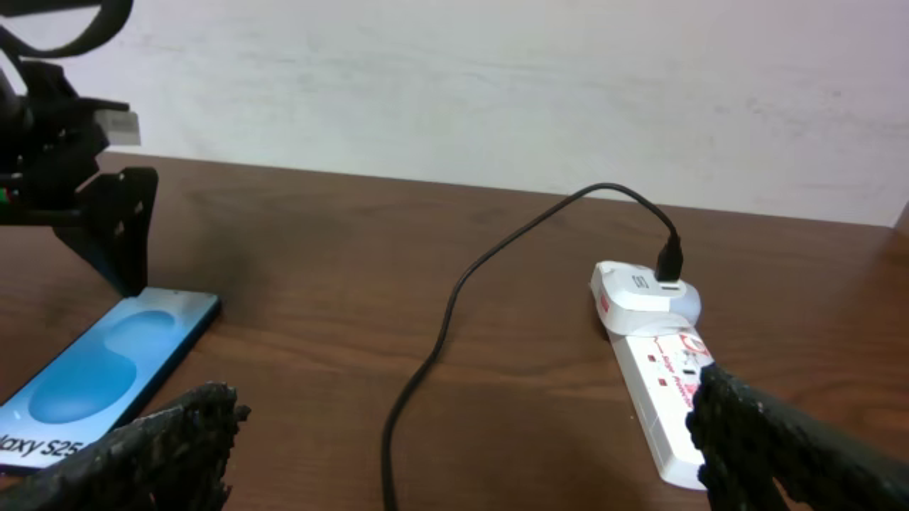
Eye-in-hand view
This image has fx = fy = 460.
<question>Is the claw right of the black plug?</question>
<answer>No.</answer>
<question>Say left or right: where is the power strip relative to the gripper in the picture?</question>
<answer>Right.</answer>
